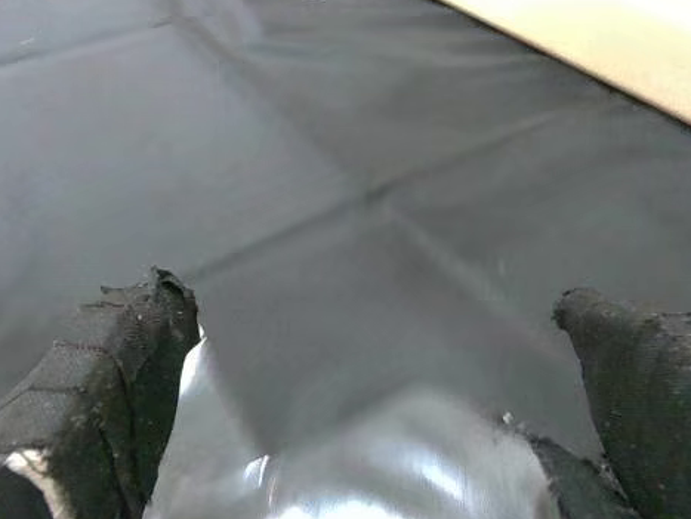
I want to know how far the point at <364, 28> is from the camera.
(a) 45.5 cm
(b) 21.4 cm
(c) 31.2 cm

c

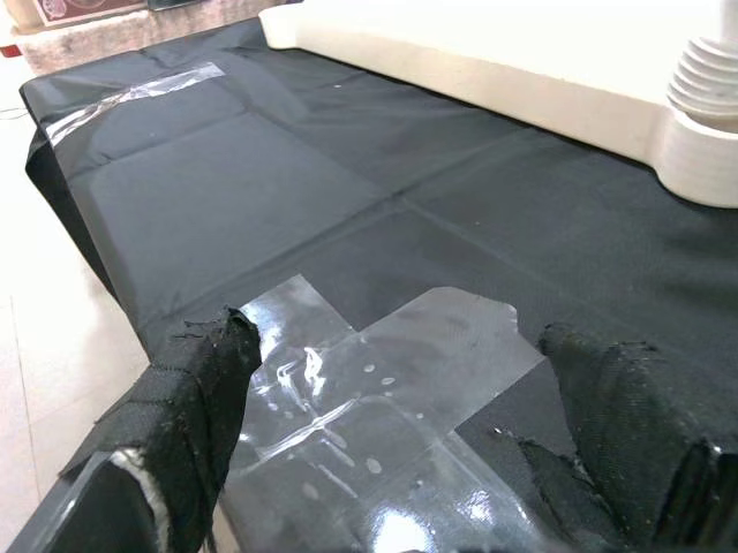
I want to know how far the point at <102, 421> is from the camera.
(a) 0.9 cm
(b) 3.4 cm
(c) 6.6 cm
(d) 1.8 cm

c

